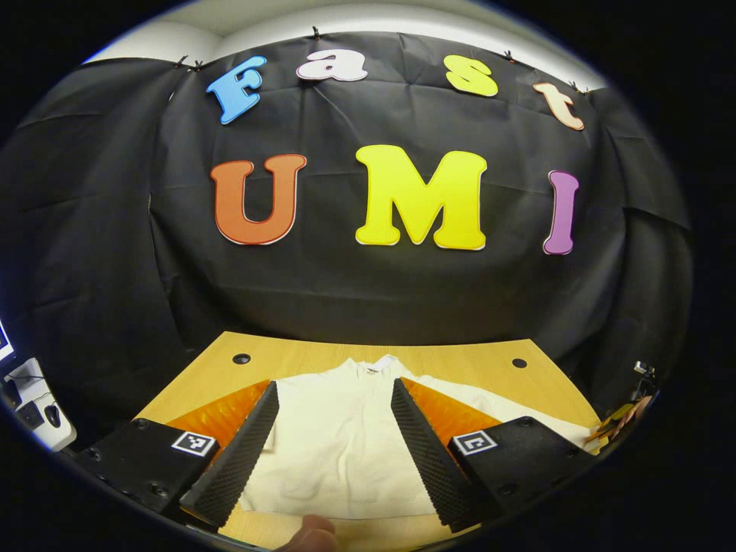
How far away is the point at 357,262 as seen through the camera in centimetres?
64.4

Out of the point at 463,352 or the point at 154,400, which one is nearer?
the point at 154,400

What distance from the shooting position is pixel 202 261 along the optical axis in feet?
2.136

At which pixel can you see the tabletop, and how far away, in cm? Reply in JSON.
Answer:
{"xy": [311, 356], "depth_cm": 63.5}

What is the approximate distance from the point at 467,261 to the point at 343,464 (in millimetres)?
607

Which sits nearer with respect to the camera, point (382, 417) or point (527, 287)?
point (382, 417)

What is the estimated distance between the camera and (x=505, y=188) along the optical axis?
56.8 centimetres

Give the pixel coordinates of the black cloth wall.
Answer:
[81, 230]

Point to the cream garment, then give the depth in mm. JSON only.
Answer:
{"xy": [342, 437], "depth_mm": 365}

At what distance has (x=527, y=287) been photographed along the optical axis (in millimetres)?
640

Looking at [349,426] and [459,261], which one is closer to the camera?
[349,426]

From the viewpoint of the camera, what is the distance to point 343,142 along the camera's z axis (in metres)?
0.562

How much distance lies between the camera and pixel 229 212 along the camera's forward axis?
0.620 meters

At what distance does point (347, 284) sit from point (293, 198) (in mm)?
303

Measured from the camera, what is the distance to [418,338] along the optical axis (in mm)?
702

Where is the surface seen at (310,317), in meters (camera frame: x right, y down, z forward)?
(-0.168, 0.137, 0.693)

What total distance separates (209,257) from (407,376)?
2.291 ft

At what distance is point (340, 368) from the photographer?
1.917ft

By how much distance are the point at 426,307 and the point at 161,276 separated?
35.20 inches

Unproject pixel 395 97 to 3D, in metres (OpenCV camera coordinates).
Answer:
(0.099, -0.572, 0.517)
